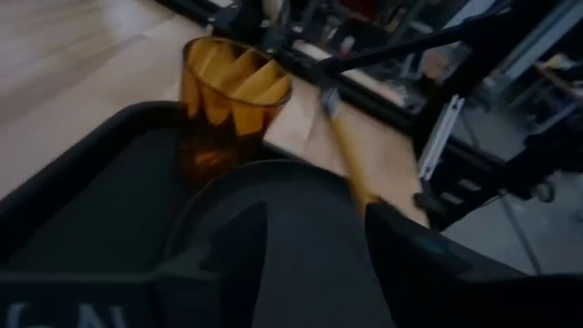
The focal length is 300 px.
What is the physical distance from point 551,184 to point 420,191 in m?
0.316

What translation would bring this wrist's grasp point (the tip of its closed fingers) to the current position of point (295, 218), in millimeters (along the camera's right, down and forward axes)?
(-8, 32, 186)

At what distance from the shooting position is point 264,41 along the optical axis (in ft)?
1.689

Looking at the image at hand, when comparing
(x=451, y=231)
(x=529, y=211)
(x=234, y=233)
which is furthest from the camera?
(x=529, y=211)

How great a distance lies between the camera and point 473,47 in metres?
0.439

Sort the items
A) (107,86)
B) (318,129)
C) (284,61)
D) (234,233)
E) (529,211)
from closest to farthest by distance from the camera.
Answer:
(234,233), (107,86), (318,129), (284,61), (529,211)

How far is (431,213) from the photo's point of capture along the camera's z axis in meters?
0.409

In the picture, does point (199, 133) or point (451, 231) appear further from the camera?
point (451, 231)

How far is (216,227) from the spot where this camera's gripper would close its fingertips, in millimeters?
155

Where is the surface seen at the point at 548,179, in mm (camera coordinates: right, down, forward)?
(469, 23, 537)

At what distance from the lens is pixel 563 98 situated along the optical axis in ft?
10.357

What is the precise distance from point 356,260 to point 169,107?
250mm

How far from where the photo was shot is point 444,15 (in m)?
1.874

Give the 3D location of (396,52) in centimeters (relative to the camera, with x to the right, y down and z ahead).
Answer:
(16.3, -18.2, 46.5)

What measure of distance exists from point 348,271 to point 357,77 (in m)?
0.454

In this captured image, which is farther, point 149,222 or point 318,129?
point 318,129

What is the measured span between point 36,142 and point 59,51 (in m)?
0.140

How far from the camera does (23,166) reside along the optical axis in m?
0.223

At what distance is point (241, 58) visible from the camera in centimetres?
26.5

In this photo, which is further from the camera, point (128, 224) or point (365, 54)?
point (365, 54)

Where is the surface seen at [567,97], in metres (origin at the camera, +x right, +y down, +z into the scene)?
(2.925, -0.744, 3.126)

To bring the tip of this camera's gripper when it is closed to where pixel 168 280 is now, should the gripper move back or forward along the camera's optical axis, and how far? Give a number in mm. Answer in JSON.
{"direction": "back", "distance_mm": 72}

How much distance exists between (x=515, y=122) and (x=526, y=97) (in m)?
0.308

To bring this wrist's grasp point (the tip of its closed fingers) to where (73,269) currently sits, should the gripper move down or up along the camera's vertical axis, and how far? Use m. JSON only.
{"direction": "down", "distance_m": 0.048}

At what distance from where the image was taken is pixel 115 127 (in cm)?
26.0

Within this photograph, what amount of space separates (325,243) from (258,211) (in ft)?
0.691

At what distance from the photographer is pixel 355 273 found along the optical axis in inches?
11.12
